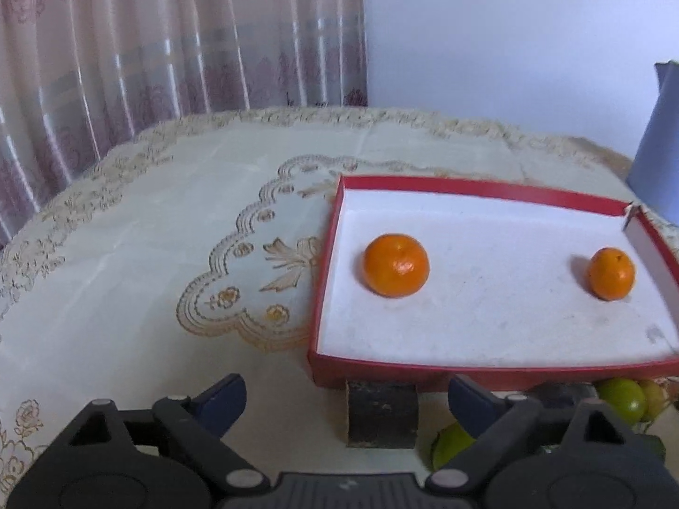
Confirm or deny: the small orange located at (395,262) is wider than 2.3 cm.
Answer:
Yes.
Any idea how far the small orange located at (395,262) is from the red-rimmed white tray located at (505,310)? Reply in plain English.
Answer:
Around 8.5 cm.
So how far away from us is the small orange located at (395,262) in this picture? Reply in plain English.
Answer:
Somewhere near 21.7 cm.
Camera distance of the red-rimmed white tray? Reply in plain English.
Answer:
Estimated at 22.4 cm.
